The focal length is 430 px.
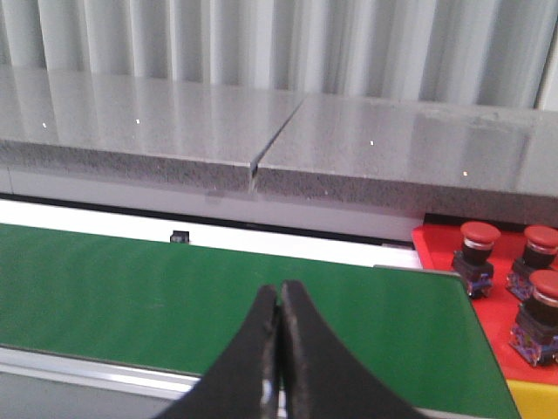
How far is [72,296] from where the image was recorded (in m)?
0.321

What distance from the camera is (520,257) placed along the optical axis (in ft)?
1.518

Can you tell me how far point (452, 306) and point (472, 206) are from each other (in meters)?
0.215

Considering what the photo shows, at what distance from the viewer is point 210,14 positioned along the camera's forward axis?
1.050 metres

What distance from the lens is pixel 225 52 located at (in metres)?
1.093

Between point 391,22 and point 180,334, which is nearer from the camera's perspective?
point 180,334

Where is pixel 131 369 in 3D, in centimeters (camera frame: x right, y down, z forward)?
(-8.8, 10.3, 26.2)

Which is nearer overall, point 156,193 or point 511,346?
point 511,346

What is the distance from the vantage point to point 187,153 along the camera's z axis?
56.4cm

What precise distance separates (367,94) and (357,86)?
0.036m

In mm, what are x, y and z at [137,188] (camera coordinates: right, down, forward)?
(-192, -15, 594)

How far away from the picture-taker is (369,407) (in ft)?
0.200

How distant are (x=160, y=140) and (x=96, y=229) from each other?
5.81 inches

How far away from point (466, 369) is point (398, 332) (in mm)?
47

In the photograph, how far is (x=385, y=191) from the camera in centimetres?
52.4

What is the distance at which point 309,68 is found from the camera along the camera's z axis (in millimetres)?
1057

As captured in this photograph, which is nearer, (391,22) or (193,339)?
(193,339)

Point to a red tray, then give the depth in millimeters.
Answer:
[506,279], 497 millimeters
